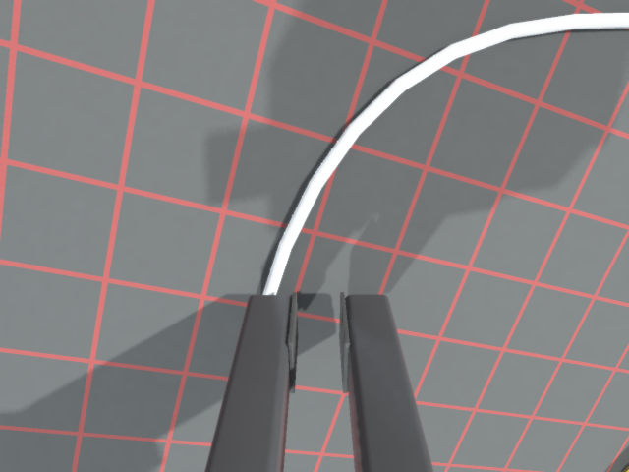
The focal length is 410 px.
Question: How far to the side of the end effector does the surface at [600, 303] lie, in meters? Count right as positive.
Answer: 0.112

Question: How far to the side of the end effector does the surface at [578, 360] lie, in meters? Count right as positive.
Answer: 0.108

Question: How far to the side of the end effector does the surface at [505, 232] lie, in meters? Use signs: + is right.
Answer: 0.066

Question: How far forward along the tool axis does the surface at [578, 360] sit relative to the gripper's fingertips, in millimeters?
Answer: 26

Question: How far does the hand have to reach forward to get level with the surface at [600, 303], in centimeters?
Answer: 3.0

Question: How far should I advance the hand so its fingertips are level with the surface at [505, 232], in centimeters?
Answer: 2.6

